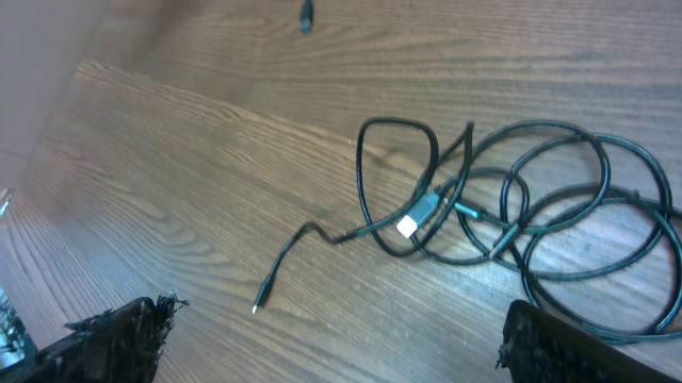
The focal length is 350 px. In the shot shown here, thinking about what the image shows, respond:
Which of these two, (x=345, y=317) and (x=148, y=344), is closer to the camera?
(x=148, y=344)

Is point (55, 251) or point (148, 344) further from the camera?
point (55, 251)

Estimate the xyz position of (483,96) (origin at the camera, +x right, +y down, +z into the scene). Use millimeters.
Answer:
(121, -78, 287)

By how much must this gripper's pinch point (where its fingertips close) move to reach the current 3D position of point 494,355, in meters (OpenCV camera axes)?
(0.108, 0.079, 0.141)

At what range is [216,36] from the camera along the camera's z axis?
19.23 inches

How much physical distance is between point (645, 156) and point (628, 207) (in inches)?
1.40

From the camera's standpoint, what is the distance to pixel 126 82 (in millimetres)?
576

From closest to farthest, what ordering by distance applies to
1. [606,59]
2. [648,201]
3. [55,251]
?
[648,201] < [606,59] < [55,251]

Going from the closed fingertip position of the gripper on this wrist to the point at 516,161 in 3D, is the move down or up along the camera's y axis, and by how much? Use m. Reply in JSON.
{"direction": "up", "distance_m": 0.057}

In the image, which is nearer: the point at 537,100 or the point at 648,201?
the point at 648,201

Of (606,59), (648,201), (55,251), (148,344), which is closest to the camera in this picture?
(148,344)

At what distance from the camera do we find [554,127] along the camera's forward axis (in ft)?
0.83

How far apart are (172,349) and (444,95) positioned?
38.3cm

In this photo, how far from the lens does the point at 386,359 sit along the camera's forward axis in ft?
0.88

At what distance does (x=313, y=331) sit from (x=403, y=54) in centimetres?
27.1

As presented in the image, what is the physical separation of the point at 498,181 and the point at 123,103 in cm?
57.8

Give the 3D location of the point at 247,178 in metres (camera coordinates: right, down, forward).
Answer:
(-0.101, -0.013, 0.388)

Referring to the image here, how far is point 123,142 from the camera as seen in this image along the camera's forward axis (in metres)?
0.53

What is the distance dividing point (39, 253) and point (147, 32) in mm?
409

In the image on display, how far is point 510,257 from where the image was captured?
0.25 m

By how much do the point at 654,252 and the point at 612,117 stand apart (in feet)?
0.31

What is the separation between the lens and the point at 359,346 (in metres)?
0.28

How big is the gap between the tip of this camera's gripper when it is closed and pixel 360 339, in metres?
0.21

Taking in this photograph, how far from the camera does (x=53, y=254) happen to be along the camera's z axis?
54.0 centimetres

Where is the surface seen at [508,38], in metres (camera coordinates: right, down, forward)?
(0.144, -0.128, 0.290)

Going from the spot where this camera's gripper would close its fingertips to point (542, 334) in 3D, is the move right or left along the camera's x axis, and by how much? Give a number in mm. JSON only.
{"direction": "right", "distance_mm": 47}

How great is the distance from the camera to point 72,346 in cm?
6.4
